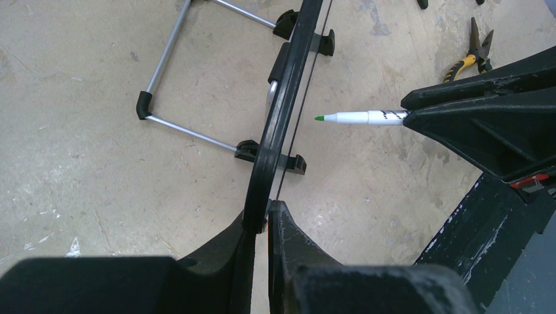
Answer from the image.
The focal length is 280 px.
Estimate how far from the lens pixel (443, 20) is. Roughly 41.2cm.
Estimate depth: pixel (484, 296). Roughly 35.0cm.
Which of pixel (19, 74) or pixel (474, 82) is the shorter distance from the camera? Pixel (474, 82).
Pixel (151, 17) is how far from the camera? Roughly 28.2cm.
How far away from the viewer does pixel (25, 168) sit? Roughly 23.2cm.
How far is pixel (484, 296) located from pixel (25, 168)? Roughly 51.0cm.
How far is pixel (443, 20) located from pixel (151, 17)? Roughly 39.7cm.
